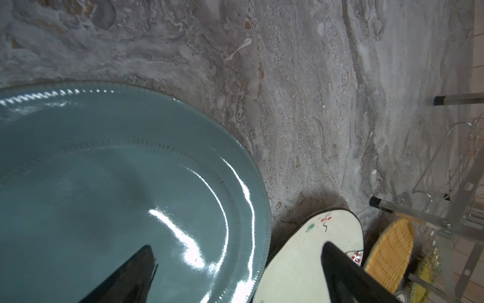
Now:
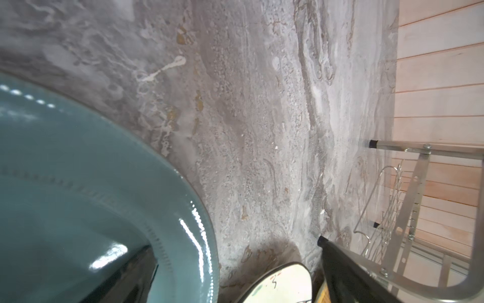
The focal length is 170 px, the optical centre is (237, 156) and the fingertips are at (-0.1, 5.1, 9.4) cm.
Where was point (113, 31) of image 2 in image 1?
[209, 29]
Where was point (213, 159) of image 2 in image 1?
[272, 116]
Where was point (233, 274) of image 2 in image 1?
[290, 213]
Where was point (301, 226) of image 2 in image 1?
[351, 182]
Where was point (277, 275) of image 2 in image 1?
[328, 218]
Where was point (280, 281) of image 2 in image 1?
[330, 226]
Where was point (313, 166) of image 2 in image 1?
[362, 124]
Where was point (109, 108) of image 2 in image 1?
[209, 81]
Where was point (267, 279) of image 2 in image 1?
[318, 219]
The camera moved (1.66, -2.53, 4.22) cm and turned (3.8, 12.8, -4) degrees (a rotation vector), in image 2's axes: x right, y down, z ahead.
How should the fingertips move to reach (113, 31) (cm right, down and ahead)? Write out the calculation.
Same point in image 1: (209, 29)
Lens distortion: small
Corrected for the turn = (209, 29) rotated by (-3.8, -12.8, 4) degrees = (179, 36)
Shift in x = 179 − 113 = 66 px
Pixels from centre = 179 − 237 = -58 px
Depth = (focal length × move right − pixels from centre × move ahead) ÷ shift = (170 × 1.66 − (-58) × 4.22) ÷ 66 = (282.2 − (-244.76)) ÷ 66 = 526.96 ÷ 66 = 8.0 cm
Right of the camera ≈ -5.8 cm
Down from the camera ≈ -5.5 cm
From the fingertips = (right, down, depth) − fingertips = (-5.8, -5.5, 8.0) − (-0.1, 5.1, 9.4) = (-5.7, -10.6, -1.4) cm
Between the fingers? no
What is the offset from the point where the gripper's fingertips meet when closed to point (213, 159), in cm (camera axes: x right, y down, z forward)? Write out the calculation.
Same point in image 1: (272, 116)
Lens distortion: small, but non-square pixels can throw off triangulation
Depth by eye ≈ 12.4 cm
Right of the camera = (x − centre x) × depth ÷ focal length = (213 − 237) × 12.4 ÷ 170 = -1.8 cm
Down from the camera = (y − centre y) × depth ÷ focal length = (159 − 156) × 12.4 ÷ 170 = 0.2 cm
From the fingertips = (right, down, depth) − fingertips = (-1.8, 0.2, 12.4) − (-0.1, 5.1, 9.4) = (-1.7, -4.9, 3.0) cm
Between the fingers? no
